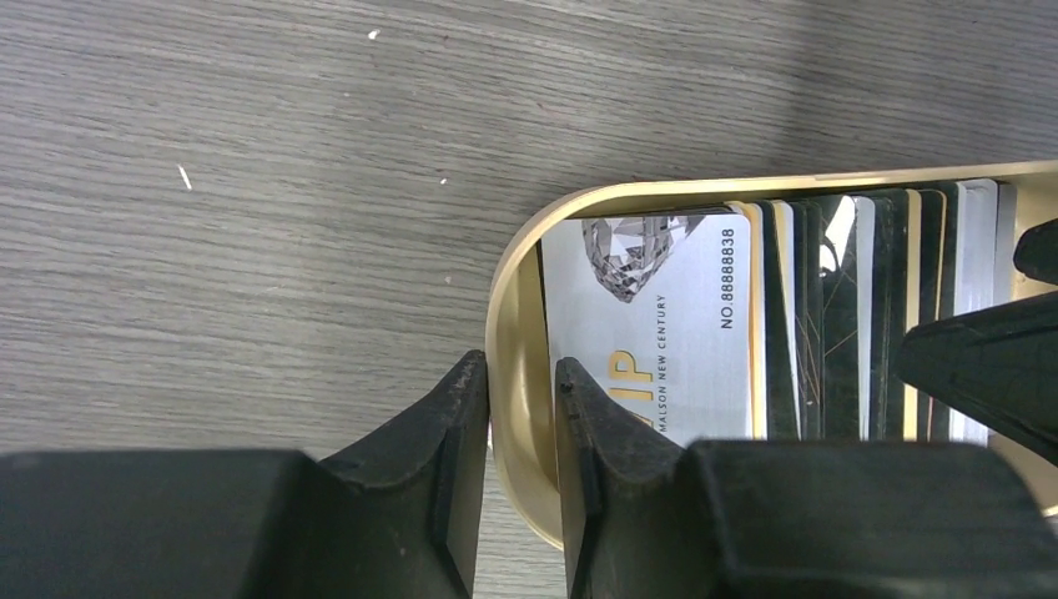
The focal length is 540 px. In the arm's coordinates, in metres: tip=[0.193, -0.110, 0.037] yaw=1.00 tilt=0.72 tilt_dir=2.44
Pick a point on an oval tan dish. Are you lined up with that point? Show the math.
Oval tan dish: pixel (515, 331)
Going straight down, the gripper lands at: (518, 364)
Gap right in the image ~ 0.000 m
Gap up in the image ~ 0.009 m
Image right, in the arm's axes = (cos(yaw), sin(yaw)) = (cos(1.00), sin(1.00)) = (0.540, 0.841)
Image up, in the arm's axes = (-sin(yaw), cos(yaw)) = (-0.841, 0.540)
Move = gap right * image right + gap up * image up = 0.000 * (0.540, 0.841) + 0.009 * (-0.841, 0.540) = (-0.008, 0.005) m
New position = tip + move = (0.193, -0.110) + (-0.008, 0.005) = (0.185, -0.105) m
Length of the move = sqrt((-0.008)**2 + 0.005**2) = 0.009 m
Lined up (within 0.02 m)? 0.009 < 0.02, so yes
